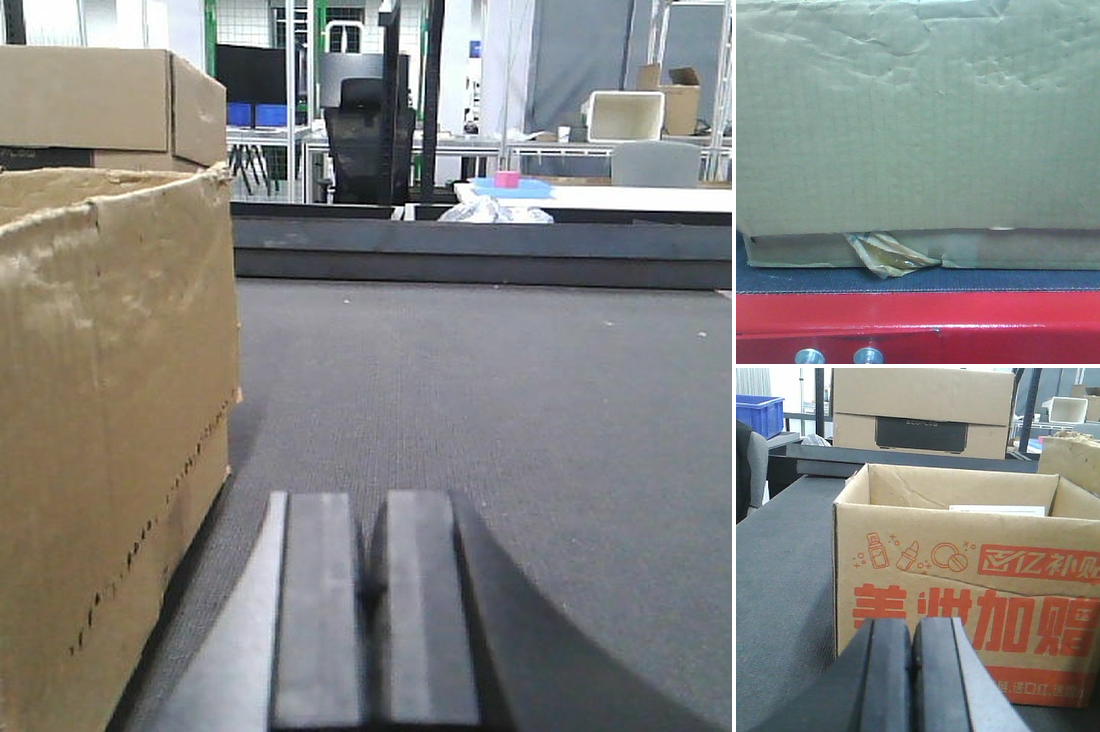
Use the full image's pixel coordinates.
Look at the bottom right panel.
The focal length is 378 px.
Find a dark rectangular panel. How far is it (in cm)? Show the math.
Position in the image: (921, 435)
Edge pixels: (875, 431), (965, 438)
Apparent size = sqrt((965 - 875)^2 + (438 - 431)^2) = 90 px
Actual size: about 23.0 cm
Depth = focal length * actual size / apparent size = 378 * 23.0 / 90 = 96.6 cm
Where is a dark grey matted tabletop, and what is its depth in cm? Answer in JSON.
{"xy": [760, 597], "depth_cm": 43.0}
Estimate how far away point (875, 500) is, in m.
0.402
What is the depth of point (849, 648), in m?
0.089
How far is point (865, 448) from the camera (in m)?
0.975
